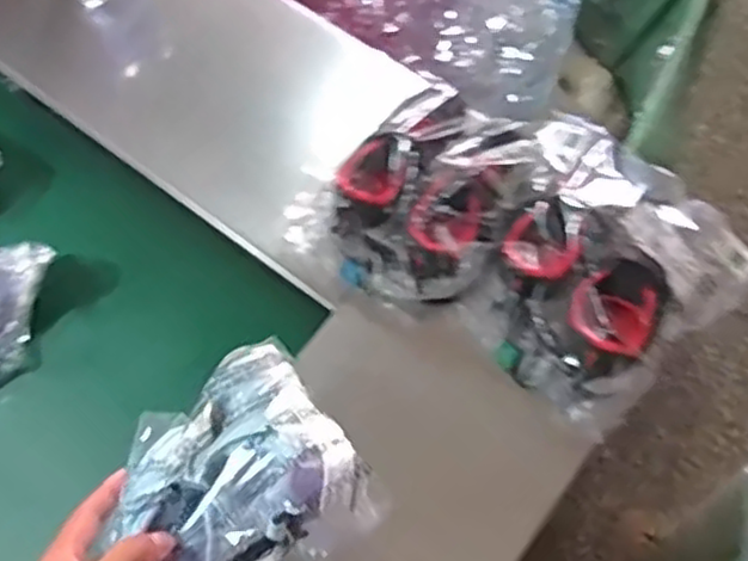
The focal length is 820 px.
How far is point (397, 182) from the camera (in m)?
0.688
